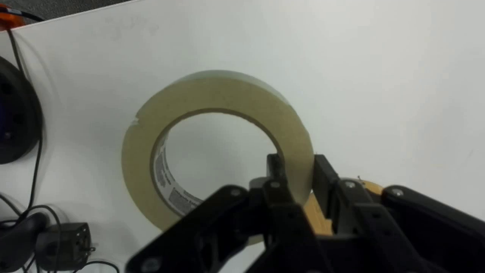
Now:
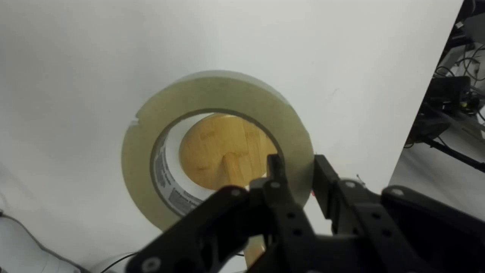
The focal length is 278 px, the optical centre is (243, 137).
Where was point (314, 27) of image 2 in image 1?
[437, 84]
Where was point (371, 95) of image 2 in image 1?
out of view
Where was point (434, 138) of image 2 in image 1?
out of view
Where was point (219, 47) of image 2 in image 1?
[335, 114]
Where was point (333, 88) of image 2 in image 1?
[470, 148]
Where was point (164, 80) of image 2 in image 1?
hidden
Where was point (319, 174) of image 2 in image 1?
on the gripper
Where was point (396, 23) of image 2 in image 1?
out of view
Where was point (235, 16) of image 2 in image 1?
[350, 83]
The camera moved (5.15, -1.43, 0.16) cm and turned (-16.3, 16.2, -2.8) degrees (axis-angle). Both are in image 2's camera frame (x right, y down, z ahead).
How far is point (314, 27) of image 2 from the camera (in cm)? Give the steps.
Same point in image 1: (437, 84)
Lens distortion: small
With the camera's turn undone = (437, 84) rotated by (16.3, -16.2, 2.8) degrees = (352, 17)
Parallax in x = 352 − 314 = 38 px
Pixels from centre = 352 − 243 = 109 px
Depth = (focal length × move right − pixels from centre × move ahead) / parallax = (278 × 5.15 − 109 × 0.16) / 38 = (1431.7 − 17.44) / 38 = 1414.26 / 38 = 37.2 cm
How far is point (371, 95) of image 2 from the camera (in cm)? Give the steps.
Same point in image 1: out of view, so can't triangulate
Depth ≈ 46.6 cm
